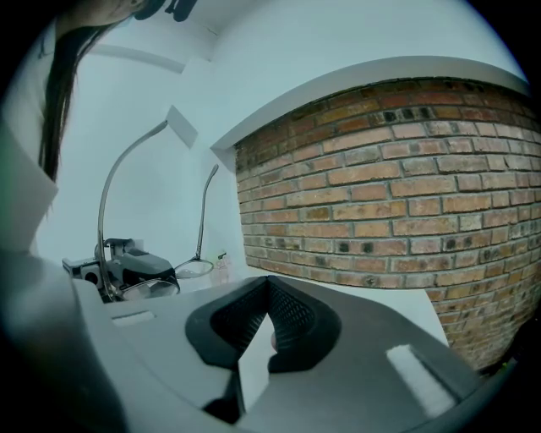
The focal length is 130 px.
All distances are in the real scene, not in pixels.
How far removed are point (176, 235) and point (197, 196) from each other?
8.39 inches

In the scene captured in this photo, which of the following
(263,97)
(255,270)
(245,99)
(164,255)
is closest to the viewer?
(263,97)

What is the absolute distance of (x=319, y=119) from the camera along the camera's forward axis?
0.404 metres

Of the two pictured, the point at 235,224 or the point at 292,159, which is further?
the point at 235,224

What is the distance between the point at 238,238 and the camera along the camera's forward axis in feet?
2.282

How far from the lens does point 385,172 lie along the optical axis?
0.990 ft

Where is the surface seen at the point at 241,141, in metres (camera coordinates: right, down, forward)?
(-0.172, -0.411, 0.660)

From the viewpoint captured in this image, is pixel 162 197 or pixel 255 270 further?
pixel 255 270

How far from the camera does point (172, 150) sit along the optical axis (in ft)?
1.638

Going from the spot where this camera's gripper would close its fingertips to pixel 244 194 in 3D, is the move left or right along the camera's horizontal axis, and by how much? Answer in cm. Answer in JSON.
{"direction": "left", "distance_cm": 13.6}

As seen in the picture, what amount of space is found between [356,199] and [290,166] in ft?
0.909

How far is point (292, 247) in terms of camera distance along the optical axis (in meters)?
0.514

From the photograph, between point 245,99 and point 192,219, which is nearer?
point 245,99

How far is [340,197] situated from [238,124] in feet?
1.581

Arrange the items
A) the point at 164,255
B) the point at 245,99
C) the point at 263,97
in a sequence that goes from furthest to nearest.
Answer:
the point at 164,255 > the point at 245,99 > the point at 263,97

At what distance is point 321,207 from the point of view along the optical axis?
43.2 cm

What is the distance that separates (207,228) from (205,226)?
15mm

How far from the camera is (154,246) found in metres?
0.435

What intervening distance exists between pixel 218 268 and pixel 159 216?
37.7cm

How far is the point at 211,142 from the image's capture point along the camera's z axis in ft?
1.838

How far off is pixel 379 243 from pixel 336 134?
0.390 meters

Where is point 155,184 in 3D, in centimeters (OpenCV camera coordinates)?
(-52.6, -13.2, 45.5)

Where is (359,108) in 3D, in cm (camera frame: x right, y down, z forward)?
(30.7, -36.6, 31.4)

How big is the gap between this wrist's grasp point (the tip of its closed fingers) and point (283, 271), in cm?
49.4

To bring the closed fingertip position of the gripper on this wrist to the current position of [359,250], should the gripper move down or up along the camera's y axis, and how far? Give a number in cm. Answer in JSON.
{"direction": "down", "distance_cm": 6.9}

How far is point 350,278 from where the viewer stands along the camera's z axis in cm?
37.8

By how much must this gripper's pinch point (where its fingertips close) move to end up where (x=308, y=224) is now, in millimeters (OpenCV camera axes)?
(144, -12, 360)
